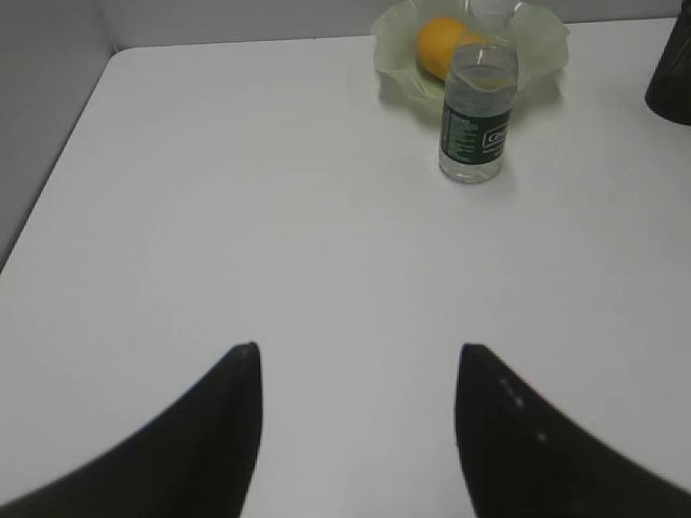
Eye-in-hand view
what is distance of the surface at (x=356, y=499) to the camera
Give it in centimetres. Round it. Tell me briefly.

Estimated at 32 centimeters.

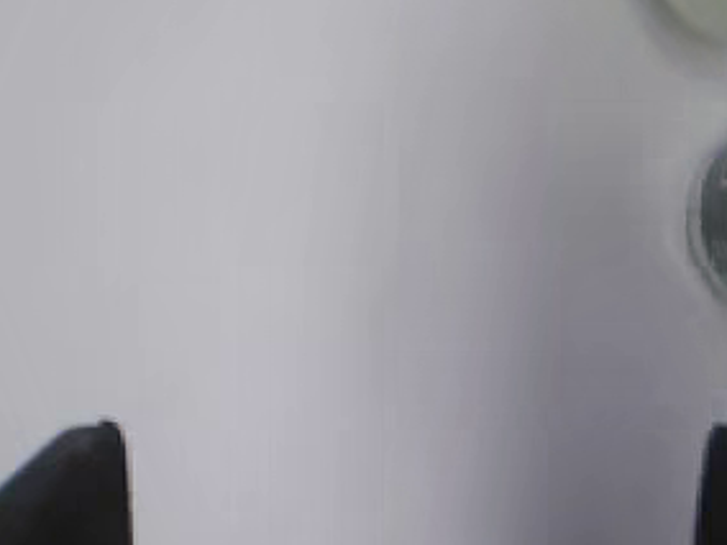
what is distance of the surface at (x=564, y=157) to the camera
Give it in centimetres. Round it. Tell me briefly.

Estimated at 37 centimeters.

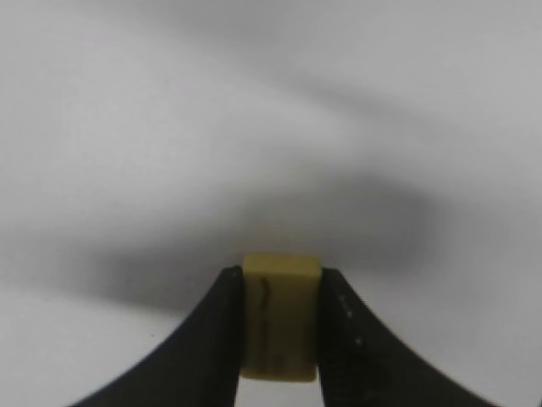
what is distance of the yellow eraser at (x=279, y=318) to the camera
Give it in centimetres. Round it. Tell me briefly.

Estimated at 11 centimeters.

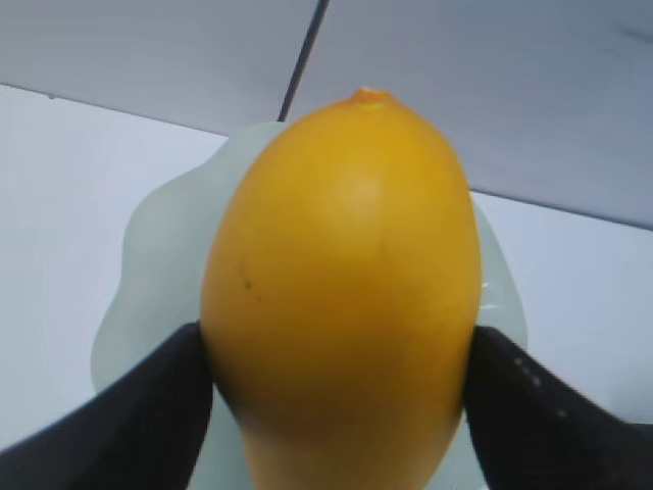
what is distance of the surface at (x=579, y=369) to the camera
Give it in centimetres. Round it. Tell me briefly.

Estimated at 33 centimeters.

